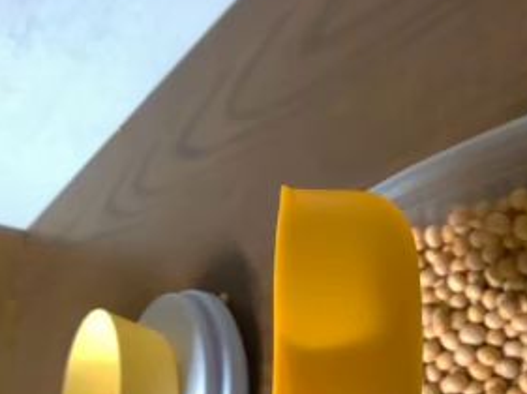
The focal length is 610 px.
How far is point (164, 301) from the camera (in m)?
0.44
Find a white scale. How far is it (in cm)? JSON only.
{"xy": [188, 316], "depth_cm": 40.1}
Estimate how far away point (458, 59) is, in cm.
29.2
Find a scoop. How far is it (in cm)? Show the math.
Location: (347, 276)
Edges: (274, 327), (421, 332)
Span in pixels = √((421 − 274)² + (332 − 327)²) = 147 px
Physical span ≈ 3.1 cm
Depth = focal length × physical span ÷ span in pixels = 610 × 3.1 ÷ 147 = 12.9 cm
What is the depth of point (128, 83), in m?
0.66
